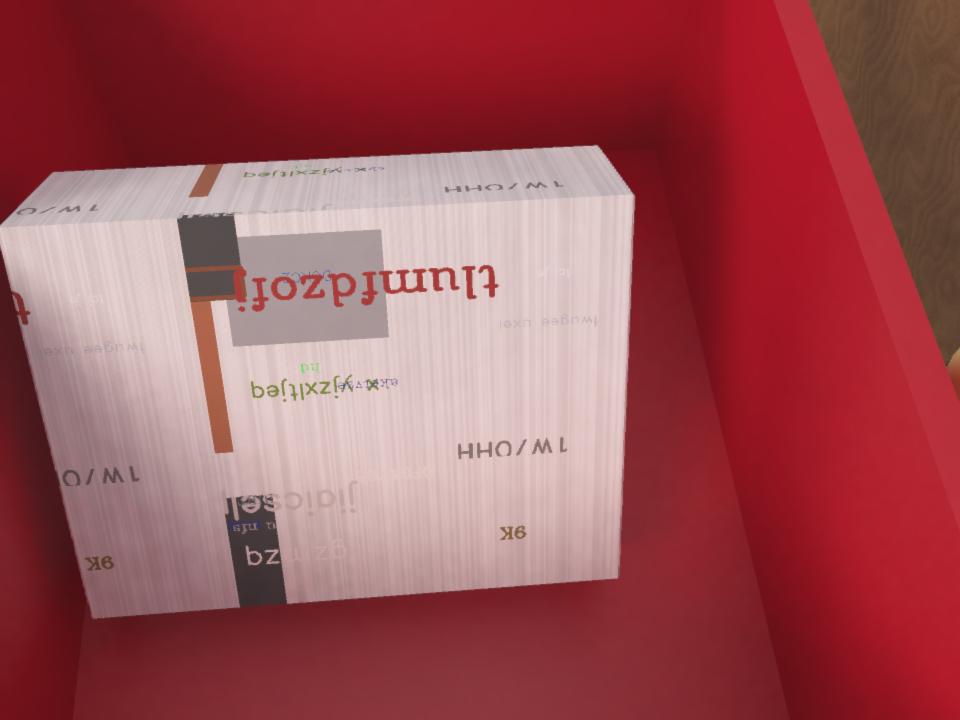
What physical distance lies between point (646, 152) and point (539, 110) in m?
0.068

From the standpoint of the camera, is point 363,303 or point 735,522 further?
point 735,522

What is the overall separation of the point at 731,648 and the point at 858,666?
0.087 meters

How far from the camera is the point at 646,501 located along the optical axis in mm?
453

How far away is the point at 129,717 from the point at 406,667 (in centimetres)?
10.7

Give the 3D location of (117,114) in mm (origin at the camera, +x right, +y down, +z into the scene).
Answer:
(-176, -119, 508)

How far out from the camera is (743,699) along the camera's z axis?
1.343 feet

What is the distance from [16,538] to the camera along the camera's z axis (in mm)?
355

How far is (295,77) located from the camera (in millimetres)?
498

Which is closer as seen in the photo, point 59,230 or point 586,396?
point 59,230

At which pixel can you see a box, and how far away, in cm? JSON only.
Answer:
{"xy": [331, 373], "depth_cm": 35.2}

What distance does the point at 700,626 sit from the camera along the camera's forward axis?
42.4 cm

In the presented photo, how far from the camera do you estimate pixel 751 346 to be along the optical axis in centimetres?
42.3

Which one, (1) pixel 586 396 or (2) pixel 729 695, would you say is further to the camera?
(2) pixel 729 695

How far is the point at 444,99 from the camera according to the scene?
0.518 m

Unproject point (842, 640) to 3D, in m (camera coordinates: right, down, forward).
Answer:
(0.121, 0.094, 0.349)

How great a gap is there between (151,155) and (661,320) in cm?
27.1

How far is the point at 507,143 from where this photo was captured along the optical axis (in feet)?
1.799
